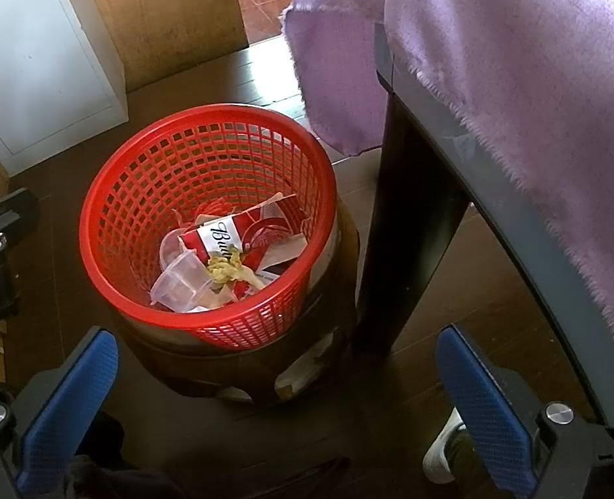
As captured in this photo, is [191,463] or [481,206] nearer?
[481,206]

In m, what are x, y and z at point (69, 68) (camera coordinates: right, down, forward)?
(-0.701, -0.529, 0.959)

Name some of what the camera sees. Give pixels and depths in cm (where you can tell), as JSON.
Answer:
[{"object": "purple cloth", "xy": [605, 85], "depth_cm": 8.7}, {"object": "crumpled clear plastic cup", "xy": [180, 279]}]

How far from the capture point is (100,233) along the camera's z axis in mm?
313

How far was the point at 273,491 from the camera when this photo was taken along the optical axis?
2.141 ft

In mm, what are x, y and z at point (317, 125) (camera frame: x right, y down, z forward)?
(9, -100, 317)

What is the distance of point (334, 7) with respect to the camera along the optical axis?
20.3cm

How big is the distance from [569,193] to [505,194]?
54 mm

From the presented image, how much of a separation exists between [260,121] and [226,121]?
0.111 ft

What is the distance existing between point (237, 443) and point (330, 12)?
75.6cm

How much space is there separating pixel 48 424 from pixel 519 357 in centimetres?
88.5

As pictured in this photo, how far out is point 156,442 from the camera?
731mm

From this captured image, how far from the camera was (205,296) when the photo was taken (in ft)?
1.119

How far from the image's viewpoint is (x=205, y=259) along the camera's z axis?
0.359m

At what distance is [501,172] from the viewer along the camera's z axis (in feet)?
0.544

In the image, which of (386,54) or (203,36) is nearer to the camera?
(386,54)

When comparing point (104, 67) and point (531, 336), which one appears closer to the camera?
point (531, 336)

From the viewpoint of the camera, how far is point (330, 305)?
0.516 meters
